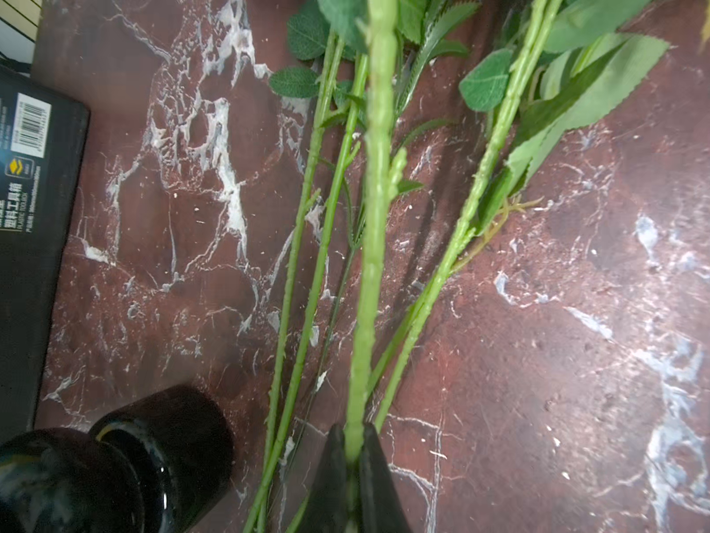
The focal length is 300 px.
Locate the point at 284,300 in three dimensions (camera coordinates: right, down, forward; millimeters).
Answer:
(-45, 21, 189)

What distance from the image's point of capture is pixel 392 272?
178 millimetres

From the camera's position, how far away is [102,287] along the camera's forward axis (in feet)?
0.889

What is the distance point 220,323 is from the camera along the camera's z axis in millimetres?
224

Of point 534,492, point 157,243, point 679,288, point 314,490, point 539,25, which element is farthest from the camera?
point 157,243

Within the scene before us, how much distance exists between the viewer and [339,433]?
0.284 feet

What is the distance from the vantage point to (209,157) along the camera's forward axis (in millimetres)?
226

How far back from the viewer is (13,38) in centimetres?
31.7

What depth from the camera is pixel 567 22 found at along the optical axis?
0.358 ft

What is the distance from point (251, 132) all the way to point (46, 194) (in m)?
0.205

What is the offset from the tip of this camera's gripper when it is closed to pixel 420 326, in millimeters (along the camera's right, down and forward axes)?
(34, -21, 57)

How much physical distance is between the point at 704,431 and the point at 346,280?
0.178m

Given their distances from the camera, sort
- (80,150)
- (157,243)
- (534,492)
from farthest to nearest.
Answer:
(80,150) > (157,243) > (534,492)

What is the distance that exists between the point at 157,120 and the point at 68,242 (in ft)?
0.506

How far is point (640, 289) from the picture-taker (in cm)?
13.8

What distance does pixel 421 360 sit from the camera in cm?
17.3

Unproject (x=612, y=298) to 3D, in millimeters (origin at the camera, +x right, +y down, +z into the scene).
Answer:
(121, 14, 142)

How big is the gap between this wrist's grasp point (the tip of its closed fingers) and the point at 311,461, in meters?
0.127

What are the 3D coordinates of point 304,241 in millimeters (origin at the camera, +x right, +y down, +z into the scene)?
(-34, -15, 198)

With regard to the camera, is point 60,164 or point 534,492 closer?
point 534,492

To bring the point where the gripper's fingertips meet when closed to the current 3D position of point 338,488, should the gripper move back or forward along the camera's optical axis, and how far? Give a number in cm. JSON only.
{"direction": "back", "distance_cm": 2.8}

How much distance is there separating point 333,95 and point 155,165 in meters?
0.169

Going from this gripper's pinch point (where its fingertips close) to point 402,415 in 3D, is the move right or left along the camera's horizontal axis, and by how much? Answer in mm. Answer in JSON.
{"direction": "right", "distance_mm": 29}

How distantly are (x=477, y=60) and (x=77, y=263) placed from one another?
0.369 meters

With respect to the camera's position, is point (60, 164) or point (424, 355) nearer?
point (424, 355)

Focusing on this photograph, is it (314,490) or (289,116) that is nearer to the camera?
(314,490)

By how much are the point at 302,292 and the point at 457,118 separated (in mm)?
134
